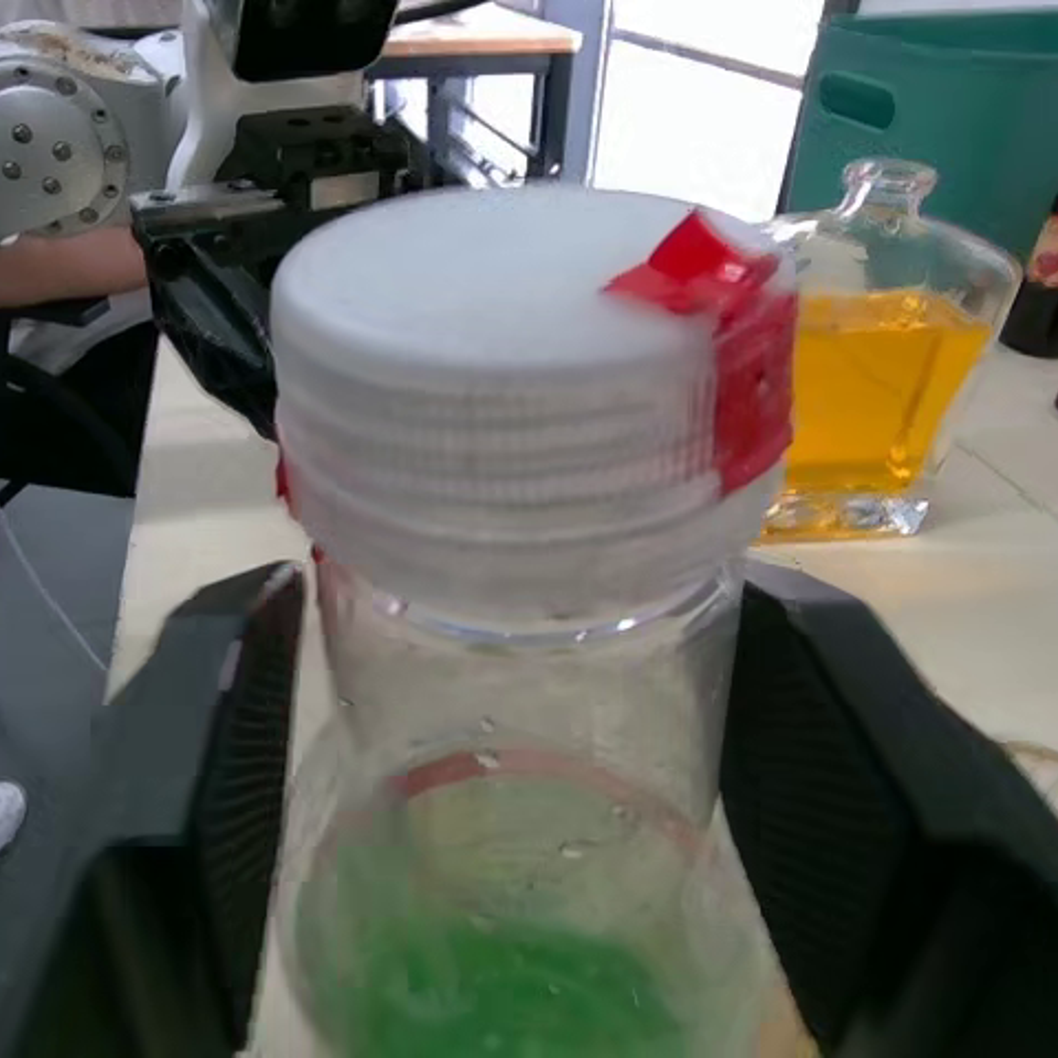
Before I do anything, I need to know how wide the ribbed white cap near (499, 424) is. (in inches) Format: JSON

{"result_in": 1.3}

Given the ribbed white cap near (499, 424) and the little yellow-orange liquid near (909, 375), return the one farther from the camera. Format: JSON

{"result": "little yellow-orange liquid"}

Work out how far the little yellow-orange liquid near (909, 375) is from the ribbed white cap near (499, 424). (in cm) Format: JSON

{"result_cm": 31.8}

